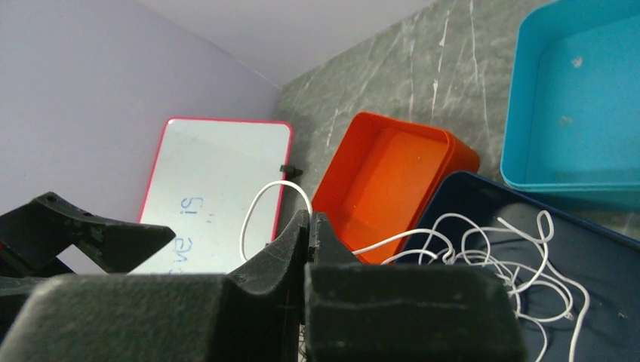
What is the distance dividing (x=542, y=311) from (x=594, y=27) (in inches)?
10.74

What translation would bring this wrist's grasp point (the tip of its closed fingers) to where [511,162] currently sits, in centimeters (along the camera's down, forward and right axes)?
(-3.4, 14.2, 17.2)

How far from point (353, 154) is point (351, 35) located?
286 mm

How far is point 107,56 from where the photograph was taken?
0.67m

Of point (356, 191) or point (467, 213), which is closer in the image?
point (467, 213)

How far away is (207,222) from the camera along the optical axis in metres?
0.64

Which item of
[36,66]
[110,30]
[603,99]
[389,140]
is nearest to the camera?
[603,99]

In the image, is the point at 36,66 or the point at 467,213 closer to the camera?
the point at 467,213

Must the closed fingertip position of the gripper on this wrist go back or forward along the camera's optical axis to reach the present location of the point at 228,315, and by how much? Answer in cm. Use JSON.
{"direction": "back", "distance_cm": 11.4}

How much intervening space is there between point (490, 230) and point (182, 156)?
602 mm

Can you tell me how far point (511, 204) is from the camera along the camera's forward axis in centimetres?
31.8

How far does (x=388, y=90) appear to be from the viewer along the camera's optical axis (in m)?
0.53

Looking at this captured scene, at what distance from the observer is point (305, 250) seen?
0.338 ft

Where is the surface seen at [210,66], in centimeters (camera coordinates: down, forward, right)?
(-27.8, 80.5, -28.4)

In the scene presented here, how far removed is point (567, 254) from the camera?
270 millimetres

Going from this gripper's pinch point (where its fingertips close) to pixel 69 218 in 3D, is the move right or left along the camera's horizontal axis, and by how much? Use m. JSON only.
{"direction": "left", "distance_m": 0.228}

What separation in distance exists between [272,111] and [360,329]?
0.91m

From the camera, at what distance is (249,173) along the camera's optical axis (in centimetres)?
64.7

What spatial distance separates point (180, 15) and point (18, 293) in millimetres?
705

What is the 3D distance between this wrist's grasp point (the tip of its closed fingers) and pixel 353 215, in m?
0.35

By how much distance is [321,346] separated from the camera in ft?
0.09

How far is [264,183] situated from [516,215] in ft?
1.46

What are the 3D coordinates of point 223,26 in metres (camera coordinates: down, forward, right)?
(-0.342, 0.730, -0.229)

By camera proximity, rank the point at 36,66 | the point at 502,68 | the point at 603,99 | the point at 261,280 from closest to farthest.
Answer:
the point at 261,280, the point at 603,99, the point at 502,68, the point at 36,66

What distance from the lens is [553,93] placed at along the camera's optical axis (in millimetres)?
325

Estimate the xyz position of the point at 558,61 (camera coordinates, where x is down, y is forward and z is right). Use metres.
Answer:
(-0.120, 0.331, 0.238)

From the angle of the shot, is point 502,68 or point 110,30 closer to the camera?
point 502,68
